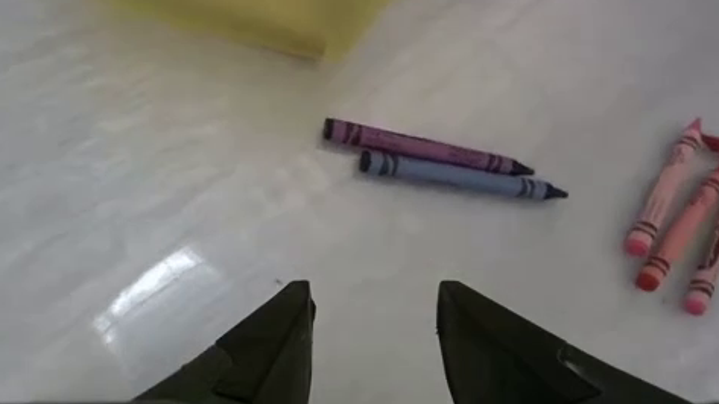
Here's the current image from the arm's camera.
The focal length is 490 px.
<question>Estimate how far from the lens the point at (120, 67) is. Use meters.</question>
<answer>0.176 meters</answer>
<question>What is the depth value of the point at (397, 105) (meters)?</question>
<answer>0.210 meters</answer>
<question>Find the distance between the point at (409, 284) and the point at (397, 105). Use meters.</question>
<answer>0.076 meters</answer>
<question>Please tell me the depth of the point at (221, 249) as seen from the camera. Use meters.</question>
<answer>0.166 meters</answer>
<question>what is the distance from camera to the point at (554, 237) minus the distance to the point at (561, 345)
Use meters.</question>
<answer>0.137 meters</answer>
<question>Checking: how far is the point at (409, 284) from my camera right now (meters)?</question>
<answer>0.184 meters</answer>
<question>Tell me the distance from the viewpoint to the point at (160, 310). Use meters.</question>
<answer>0.153 meters</answer>
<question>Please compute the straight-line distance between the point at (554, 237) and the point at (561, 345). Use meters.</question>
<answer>0.147 meters</answer>
